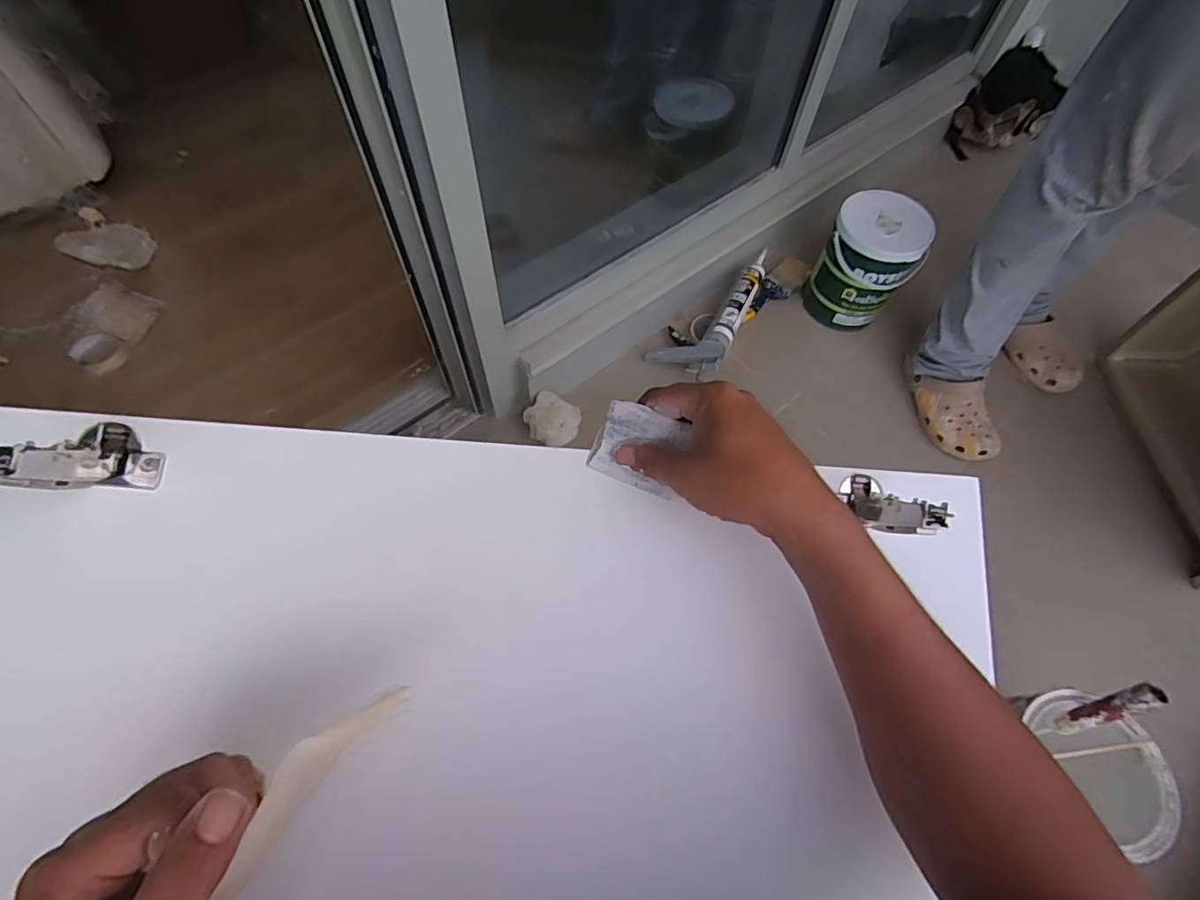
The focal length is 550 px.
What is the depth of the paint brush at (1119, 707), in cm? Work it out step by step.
Edges: (1056, 724), (1164, 690)
Actual size across the view ~ 13.0 cm
Size in the image = sqrt((1164 - 1056)**2 + (724 - 690)**2) = 113 px
Depth = focal length * actual size / size in the image = 550 * 13.0 / 113 = 63.3 cm
